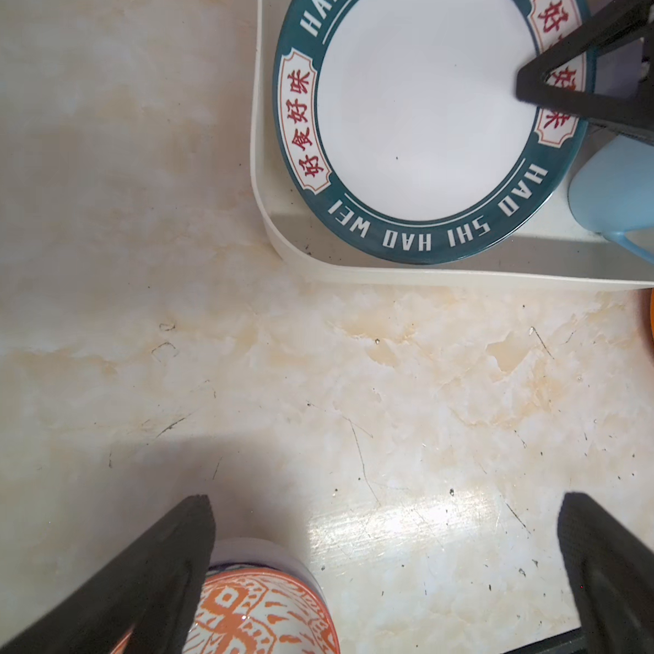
**Once the photo is flipped left to right, which side of the frame holds the light-blue mug near <643, 187>, left or right?**
Left

**If only the right half of the picture were blacked out, would the light-blue mug near <643, 187> be mostly blacked out too?**
Yes

